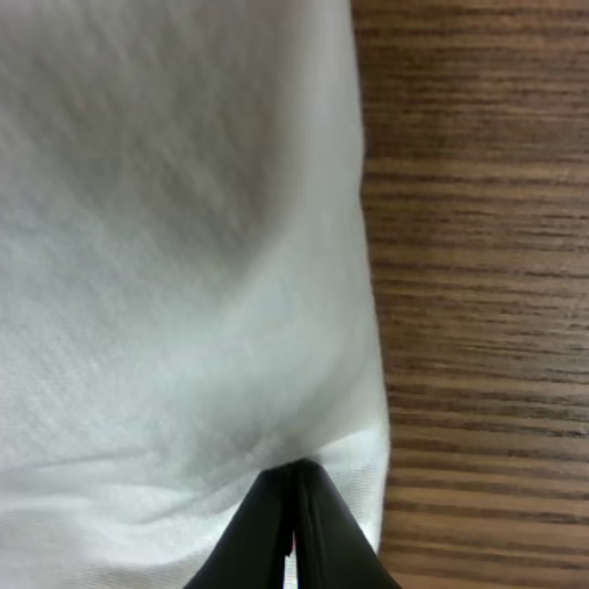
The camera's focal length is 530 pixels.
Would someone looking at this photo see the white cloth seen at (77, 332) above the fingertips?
Yes.
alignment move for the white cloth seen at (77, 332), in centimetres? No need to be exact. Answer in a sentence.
Depth aside, aligning with the white cloth needs a move of 4 centimeters left and 3 centimeters up.
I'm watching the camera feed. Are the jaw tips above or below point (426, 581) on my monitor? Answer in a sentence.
The jaw tips appear above point (426, 581) in the 2D image.
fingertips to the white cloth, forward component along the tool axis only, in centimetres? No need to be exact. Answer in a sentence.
The white cloth lies ahead of the gripper tips, along the gripper axis, by 1 centimeter.
